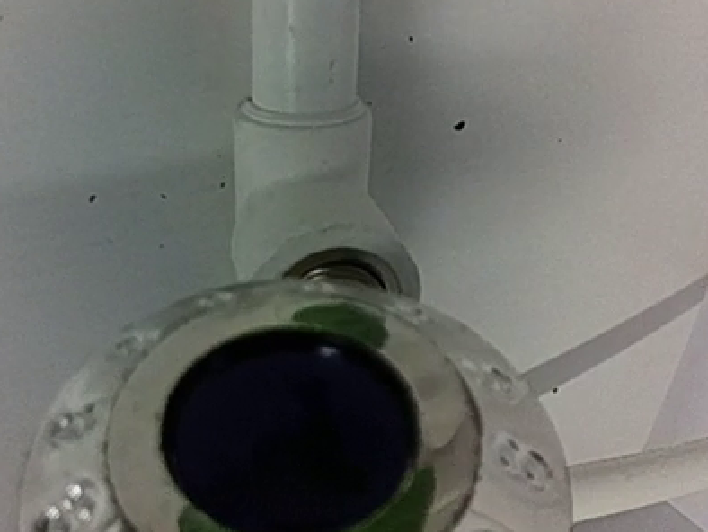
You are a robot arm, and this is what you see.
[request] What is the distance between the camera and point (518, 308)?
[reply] 0.273 metres.
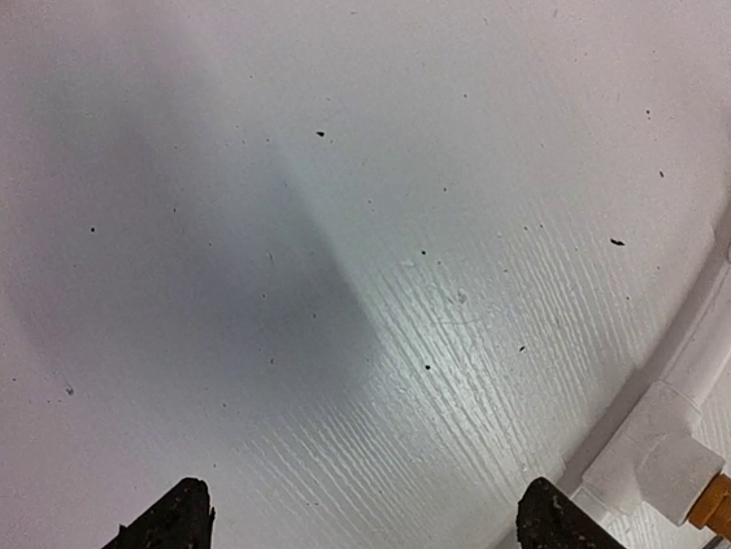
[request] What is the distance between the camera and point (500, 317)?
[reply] 0.179 metres.
